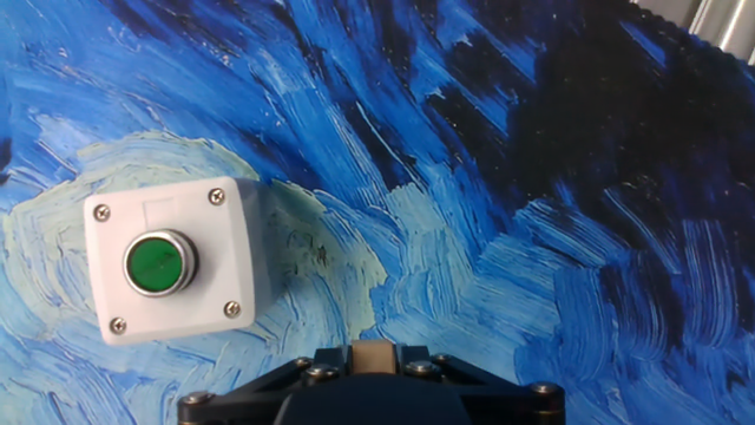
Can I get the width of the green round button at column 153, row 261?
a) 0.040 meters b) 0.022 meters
b)
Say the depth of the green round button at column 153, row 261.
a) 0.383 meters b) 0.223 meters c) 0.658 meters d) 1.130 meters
b)
